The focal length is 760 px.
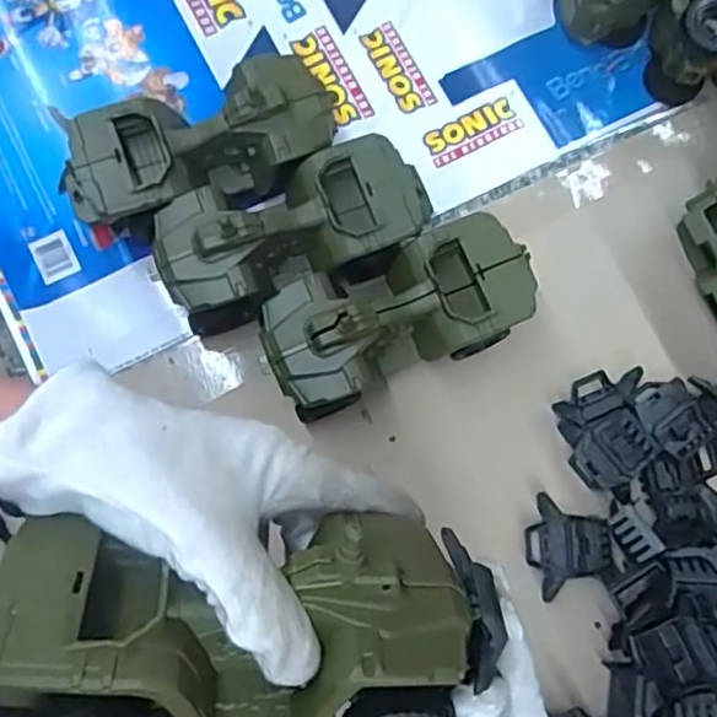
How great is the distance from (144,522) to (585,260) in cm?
39.6

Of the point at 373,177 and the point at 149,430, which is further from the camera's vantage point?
the point at 373,177

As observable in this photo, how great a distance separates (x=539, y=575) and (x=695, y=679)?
108mm

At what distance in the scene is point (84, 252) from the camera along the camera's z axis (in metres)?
0.558

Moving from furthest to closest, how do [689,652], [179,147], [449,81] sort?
[449,81], [179,147], [689,652]

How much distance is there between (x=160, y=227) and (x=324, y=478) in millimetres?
253

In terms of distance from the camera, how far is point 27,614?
0.260 m

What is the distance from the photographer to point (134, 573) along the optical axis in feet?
1.005

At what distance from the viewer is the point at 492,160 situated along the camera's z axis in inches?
22.92

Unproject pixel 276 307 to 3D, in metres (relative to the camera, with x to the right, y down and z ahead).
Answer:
(-0.052, -0.032, 0.484)

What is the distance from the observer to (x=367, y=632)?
0.274 m

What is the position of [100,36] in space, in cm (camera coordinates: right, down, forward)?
(-20.0, -24.9, 58.8)

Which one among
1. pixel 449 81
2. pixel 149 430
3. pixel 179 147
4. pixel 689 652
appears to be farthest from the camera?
pixel 449 81

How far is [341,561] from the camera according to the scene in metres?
0.279

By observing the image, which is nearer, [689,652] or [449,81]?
[689,652]

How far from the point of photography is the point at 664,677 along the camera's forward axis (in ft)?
1.525

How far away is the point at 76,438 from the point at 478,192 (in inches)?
15.34

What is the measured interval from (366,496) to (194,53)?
41.9cm

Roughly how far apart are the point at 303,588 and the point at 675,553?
0.283 meters

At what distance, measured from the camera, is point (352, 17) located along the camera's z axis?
1.991ft

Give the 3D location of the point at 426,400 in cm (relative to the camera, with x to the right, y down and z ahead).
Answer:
(4.8, 3.0, 53.6)

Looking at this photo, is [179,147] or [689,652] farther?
[179,147]

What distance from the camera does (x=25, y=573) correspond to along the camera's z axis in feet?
0.899
